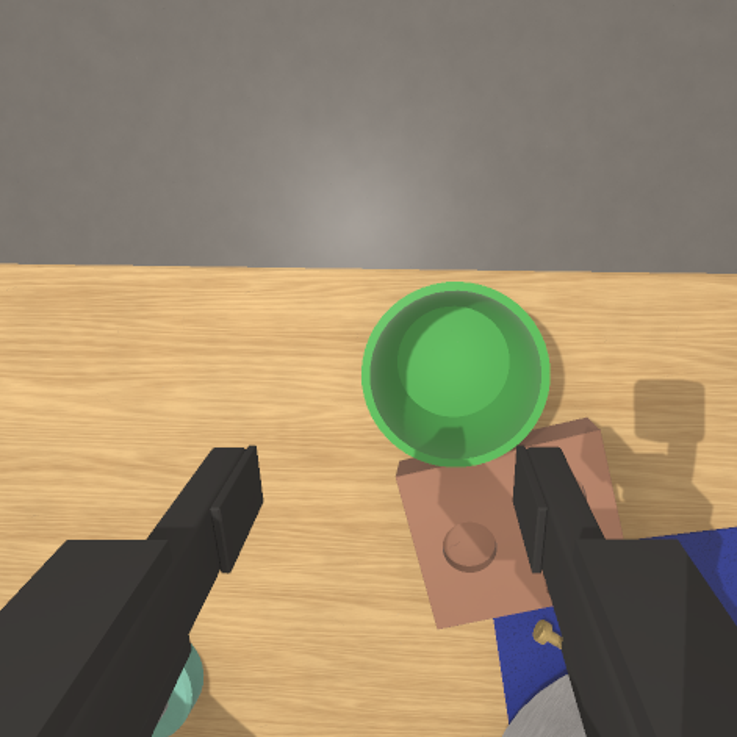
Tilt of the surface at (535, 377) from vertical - 7°
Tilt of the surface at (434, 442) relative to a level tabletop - 82°
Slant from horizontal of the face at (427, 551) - 0°
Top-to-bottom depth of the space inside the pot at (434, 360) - 5.5 centimeters
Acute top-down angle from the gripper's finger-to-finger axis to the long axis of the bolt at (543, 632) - 32°
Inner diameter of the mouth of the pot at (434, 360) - 9.8 centimeters
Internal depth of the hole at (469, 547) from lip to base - 0.8 centimeters
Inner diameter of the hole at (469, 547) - 3.5 centimeters
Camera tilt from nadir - 12°
